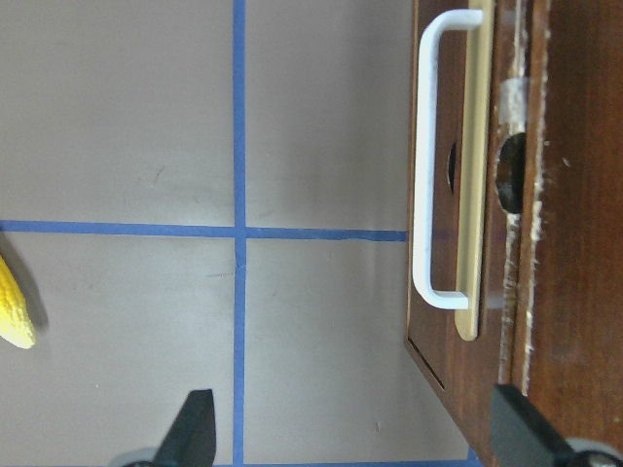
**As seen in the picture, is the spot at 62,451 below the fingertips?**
Yes.

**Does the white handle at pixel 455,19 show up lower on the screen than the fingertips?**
No.

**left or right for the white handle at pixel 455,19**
Looks like right.

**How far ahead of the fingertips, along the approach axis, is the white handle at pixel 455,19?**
0.105 m.

